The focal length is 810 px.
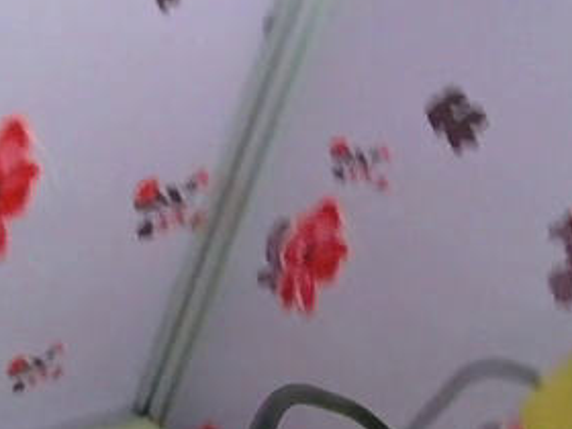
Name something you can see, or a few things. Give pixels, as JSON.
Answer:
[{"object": "black cable", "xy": [356, 409]}]

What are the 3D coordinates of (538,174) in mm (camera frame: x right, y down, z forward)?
(214, -33, 698)

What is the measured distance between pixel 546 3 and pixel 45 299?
49.6 centimetres

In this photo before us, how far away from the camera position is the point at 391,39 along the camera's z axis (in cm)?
76.2

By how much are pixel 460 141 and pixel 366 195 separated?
10.0 centimetres

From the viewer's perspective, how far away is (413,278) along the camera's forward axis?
74.5 centimetres

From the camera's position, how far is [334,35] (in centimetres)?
78.8

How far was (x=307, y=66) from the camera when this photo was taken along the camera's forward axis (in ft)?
2.625

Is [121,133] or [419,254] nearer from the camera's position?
[121,133]

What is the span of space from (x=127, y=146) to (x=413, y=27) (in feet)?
0.932

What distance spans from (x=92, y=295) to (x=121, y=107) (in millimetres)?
180

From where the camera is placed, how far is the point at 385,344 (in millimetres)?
756

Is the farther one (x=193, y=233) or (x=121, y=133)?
(x=193, y=233)

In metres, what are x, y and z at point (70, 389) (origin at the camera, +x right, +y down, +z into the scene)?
(-0.207, 0.167, 0.753)

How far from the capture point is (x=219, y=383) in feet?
2.758

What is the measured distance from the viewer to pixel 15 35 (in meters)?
0.554

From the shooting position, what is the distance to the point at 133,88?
2.203 feet

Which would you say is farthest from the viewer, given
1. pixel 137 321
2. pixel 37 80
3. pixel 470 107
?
pixel 137 321
